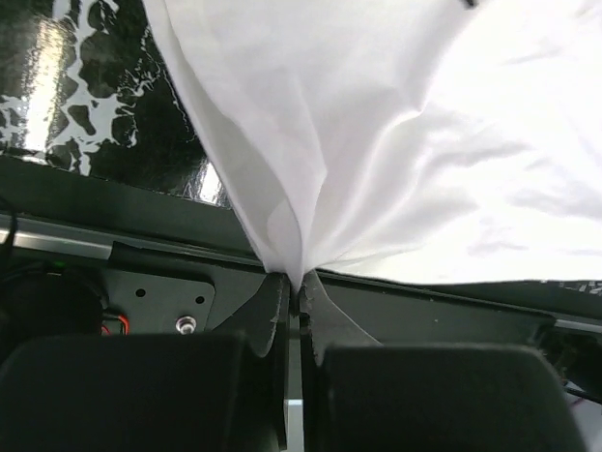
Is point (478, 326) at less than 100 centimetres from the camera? yes
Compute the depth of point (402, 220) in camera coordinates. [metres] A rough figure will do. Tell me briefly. The camera sees point (402, 220) at a depth of 0.26 metres.
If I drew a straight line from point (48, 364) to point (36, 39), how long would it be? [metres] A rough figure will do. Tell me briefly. The 3D distance between point (48, 364) and point (36, 39) comes to 0.22 metres.
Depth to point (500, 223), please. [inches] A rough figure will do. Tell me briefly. Point (500, 223) is at a depth of 12 inches.
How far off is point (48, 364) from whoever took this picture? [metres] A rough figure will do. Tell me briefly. From the viewpoint of this photo, point (48, 364) is 0.03 metres away.
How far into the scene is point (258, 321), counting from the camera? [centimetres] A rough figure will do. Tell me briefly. The estimated depth of point (258, 321) from the camera is 9 centimetres.
